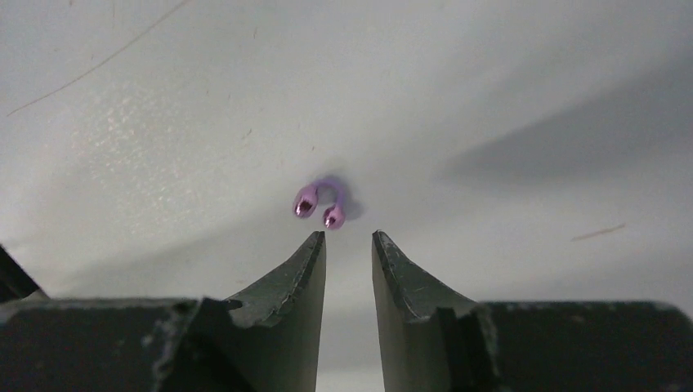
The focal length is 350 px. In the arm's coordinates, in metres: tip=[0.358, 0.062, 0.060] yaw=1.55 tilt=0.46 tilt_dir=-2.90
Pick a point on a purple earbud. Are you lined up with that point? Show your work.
Purple earbud: pixel (306, 198)
Where the gripper would land: (360, 190)
Offset right in the image ≈ -0.029 m
Offset up in the image ≈ -0.005 m
Image right, in the arm's axes = (cos(yaw), sin(yaw)) = (cos(1.55), sin(1.55)) = (0.021, 1.000)
Image up, in the arm's axes = (-sin(yaw), cos(yaw)) = (-1.000, 0.021)
Move = offset right · image right + offset up · image up = -0.029 · (0.021, 1.000) + (-0.005) · (-1.000, 0.021) = (0.004, -0.029) m
Goal = tip + move = (0.358, 0.062) + (0.004, -0.029) = (0.362, 0.033) m
Distance to move = √(0.004² + (-0.029)²) = 0.029 m
Lined up (within 0.02 m)? 0.029 ≥ 0.02, so no
